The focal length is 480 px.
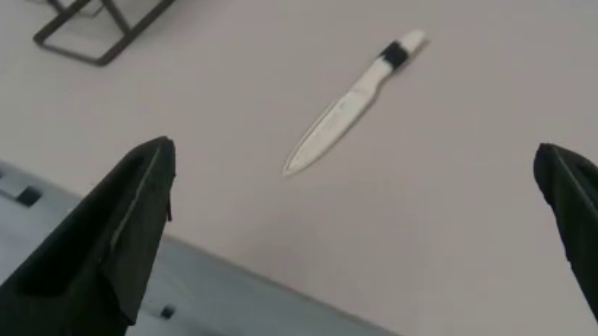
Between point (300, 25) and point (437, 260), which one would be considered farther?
point (300, 25)

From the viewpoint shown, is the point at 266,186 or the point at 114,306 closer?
the point at 114,306

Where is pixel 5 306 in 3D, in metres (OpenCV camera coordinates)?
(-0.044, 0.021, 0.074)

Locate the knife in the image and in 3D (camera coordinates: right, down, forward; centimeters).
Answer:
[354,102], at (5.3, -6.1, 44.8)

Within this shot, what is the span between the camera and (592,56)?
43.2 cm

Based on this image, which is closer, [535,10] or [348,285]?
[348,285]

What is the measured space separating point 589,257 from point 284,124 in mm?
372

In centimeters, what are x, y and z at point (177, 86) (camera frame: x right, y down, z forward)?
(-12.8, -8.6, 51.3)

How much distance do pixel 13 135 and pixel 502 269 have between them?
498mm

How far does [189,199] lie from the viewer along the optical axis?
0.431 metres

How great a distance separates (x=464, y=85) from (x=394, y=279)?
202 mm

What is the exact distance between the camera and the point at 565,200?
108 millimetres

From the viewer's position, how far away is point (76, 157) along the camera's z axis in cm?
48.6

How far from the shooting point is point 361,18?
1.703ft

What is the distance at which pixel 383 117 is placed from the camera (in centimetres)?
43.9

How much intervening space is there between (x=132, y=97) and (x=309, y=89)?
192 millimetres

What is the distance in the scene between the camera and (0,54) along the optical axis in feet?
1.998

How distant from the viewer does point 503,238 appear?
354 mm
